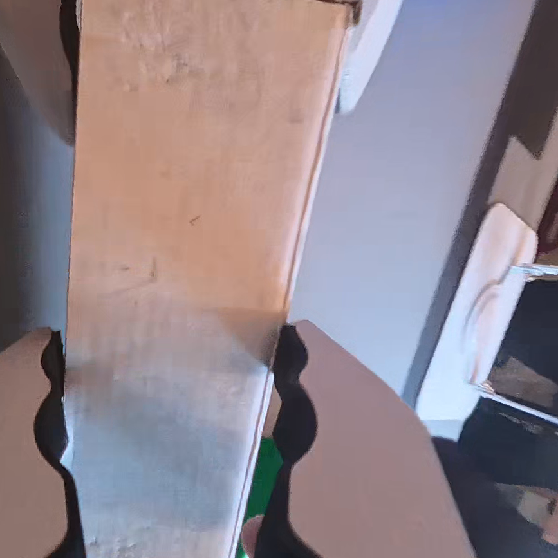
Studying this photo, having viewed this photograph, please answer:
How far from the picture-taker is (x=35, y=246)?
213mm

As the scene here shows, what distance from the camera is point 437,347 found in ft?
1.807

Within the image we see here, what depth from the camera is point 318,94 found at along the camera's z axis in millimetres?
117

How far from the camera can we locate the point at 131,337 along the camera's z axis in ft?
0.377

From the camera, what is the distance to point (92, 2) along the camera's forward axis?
101 millimetres

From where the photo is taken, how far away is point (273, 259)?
0.399ft
